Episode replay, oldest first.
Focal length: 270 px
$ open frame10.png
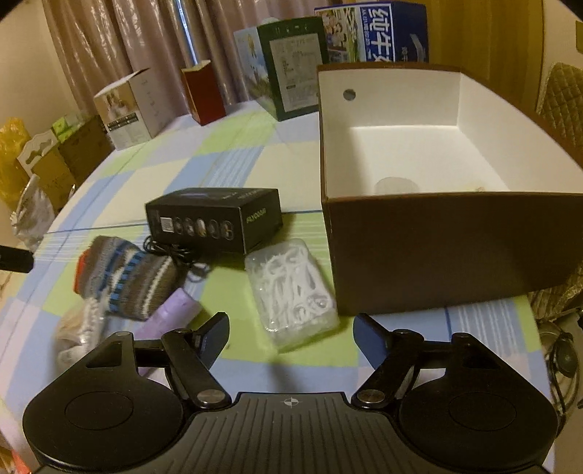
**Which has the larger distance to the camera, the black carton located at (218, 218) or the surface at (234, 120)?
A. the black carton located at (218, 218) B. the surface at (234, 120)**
B

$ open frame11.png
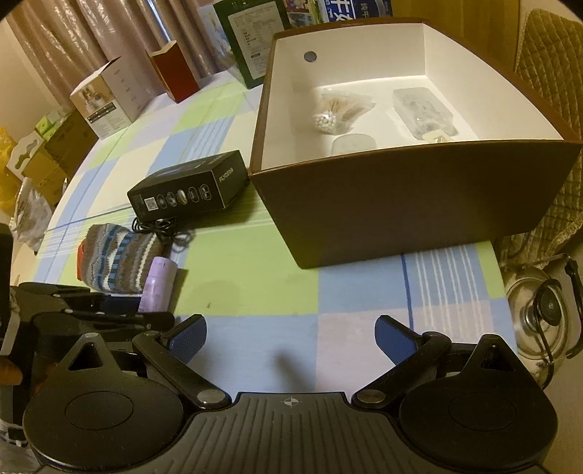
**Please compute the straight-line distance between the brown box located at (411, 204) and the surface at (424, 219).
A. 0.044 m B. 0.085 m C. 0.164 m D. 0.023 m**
D

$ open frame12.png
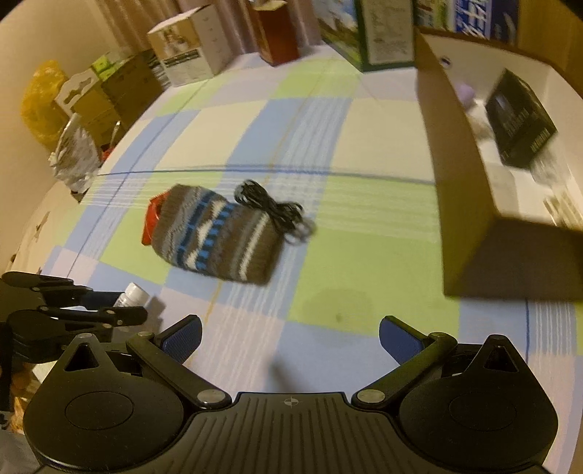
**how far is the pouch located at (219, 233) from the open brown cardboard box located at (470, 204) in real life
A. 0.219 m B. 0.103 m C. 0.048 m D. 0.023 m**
A

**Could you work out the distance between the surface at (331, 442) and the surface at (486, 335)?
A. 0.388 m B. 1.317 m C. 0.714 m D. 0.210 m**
D

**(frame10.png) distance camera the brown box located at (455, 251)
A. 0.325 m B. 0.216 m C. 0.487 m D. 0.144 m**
D

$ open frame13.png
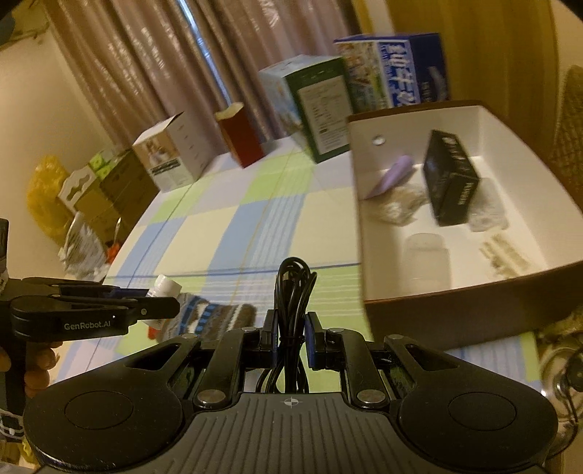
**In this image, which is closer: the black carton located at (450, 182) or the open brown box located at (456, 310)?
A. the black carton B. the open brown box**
B

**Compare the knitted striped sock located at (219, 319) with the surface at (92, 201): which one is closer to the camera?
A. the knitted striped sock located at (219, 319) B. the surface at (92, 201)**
A

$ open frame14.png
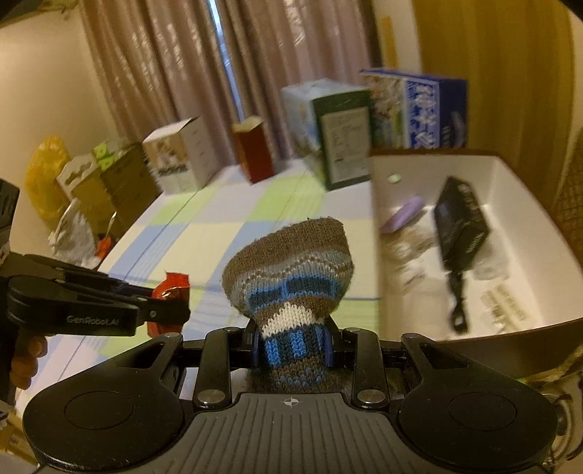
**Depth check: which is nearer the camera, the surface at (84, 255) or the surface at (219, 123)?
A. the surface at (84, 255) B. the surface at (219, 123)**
A

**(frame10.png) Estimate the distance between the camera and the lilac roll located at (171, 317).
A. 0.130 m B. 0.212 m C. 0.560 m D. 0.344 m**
B

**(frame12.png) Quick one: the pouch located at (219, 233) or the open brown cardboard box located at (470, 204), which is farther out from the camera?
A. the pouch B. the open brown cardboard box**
A

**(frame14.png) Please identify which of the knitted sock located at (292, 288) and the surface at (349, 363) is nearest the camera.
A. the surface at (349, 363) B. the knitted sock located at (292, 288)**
A

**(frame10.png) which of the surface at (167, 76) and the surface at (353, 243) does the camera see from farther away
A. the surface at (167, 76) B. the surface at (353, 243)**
A

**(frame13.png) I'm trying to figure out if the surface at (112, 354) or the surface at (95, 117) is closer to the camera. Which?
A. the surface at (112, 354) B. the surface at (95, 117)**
A

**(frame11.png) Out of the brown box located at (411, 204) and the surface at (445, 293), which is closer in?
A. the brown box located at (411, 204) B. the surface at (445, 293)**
A

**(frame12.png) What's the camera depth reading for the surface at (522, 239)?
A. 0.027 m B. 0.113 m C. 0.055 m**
B

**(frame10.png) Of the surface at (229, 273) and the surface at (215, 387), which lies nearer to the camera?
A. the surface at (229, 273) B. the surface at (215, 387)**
B

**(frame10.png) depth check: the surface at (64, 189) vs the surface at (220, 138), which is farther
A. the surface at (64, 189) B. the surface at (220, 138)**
A

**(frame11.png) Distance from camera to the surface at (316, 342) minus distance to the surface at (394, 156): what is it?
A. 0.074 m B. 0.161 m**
A

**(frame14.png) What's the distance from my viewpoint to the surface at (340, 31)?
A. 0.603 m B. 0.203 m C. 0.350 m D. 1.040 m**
D

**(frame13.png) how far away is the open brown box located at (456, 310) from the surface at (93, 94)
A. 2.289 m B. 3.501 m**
A

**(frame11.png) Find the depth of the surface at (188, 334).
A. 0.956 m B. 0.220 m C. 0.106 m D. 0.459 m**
C

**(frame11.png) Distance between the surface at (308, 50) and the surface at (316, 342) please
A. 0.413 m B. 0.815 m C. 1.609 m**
A

